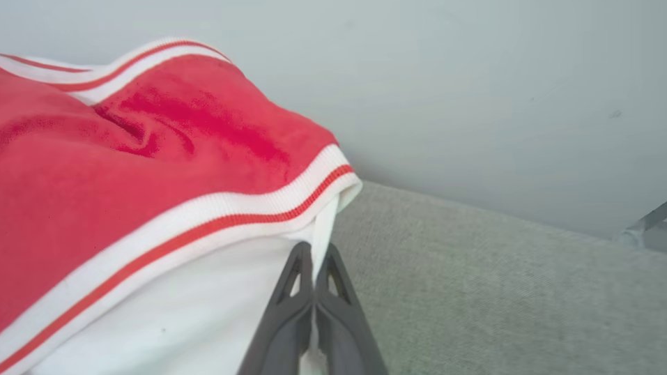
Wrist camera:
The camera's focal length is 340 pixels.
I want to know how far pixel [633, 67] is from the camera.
About 266 millimeters.
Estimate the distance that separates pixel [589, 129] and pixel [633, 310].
About 207 millimeters.
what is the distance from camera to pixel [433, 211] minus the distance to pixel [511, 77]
About -100 millimeters.
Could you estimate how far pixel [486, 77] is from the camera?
About 309 millimeters.
